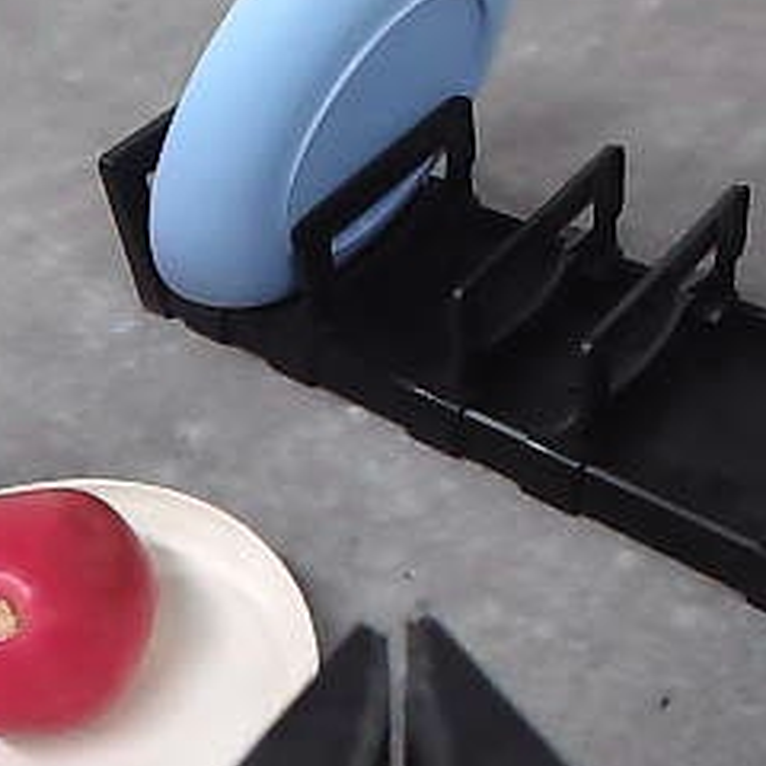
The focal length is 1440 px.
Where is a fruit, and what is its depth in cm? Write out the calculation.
Pixel: (27, 604)
Edges: (27, 493), (27, 732)
Size in the image = 732 - 493 = 239 px
Real size ≈ 7.1 cm
Distance from the camera = focal length · real size / size in the image = 1440 · 7.1 / 239 = 42.8 cm
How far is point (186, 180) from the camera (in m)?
0.489
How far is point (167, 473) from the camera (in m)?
0.553
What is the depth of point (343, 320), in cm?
57.6
